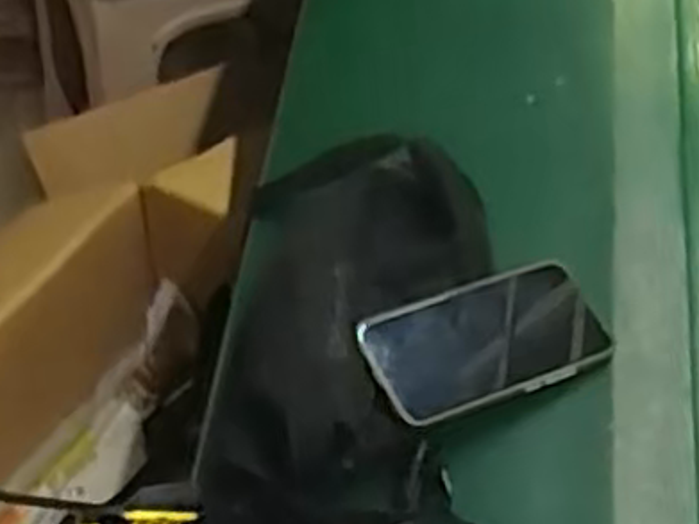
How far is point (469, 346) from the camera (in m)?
0.73
